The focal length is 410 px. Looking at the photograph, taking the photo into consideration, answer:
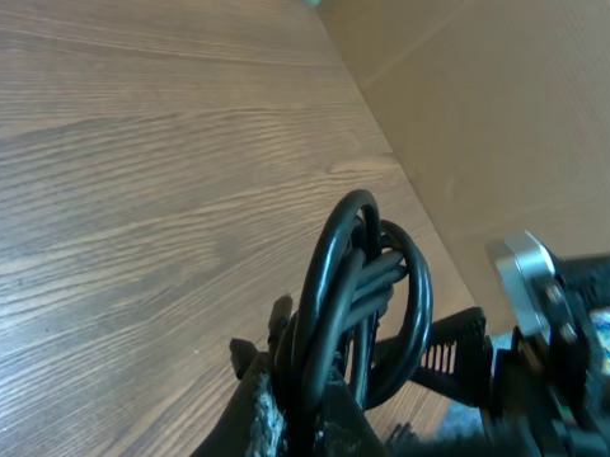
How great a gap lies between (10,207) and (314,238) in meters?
0.36

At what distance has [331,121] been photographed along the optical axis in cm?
75.8

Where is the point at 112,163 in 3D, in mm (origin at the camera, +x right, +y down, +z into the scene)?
(-197, -67, 420)

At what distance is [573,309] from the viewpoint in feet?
0.61

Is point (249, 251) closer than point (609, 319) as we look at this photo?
Yes

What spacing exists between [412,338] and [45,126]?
0.41 metres

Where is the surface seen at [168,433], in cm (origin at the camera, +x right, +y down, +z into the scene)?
(-11.8, 17.8, 35.5)

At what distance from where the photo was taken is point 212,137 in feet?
1.75

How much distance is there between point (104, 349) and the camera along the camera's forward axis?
34.7 centimetres

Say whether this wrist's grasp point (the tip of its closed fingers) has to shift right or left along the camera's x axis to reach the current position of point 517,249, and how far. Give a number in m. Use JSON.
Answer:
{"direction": "right", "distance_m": 0.104}

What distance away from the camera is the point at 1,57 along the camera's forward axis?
38.4 cm

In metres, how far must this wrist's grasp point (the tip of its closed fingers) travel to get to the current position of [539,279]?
0.14

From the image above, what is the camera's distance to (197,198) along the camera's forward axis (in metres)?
0.48

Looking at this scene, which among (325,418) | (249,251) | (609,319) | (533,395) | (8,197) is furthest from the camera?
(609,319)

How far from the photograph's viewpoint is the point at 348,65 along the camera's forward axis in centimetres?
89.4

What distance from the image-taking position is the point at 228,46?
634 mm

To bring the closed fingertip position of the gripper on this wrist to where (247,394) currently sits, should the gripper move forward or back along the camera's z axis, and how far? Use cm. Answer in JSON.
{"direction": "back", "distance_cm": 2.3}

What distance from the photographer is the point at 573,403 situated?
187 millimetres

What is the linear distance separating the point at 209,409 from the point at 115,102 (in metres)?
0.34

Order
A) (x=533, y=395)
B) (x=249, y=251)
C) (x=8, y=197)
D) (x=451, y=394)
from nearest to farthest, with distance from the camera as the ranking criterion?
(x=533, y=395)
(x=451, y=394)
(x=8, y=197)
(x=249, y=251)

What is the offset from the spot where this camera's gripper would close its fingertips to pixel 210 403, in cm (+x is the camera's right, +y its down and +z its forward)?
(-8.9, 13.3, 29.6)

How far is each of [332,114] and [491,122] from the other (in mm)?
292

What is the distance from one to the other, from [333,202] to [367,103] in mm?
336

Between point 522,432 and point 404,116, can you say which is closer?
point 522,432

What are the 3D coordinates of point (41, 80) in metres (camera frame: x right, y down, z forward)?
(-0.260, -0.146, 0.403)

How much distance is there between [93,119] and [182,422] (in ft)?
1.02

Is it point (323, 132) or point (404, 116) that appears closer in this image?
point (323, 132)
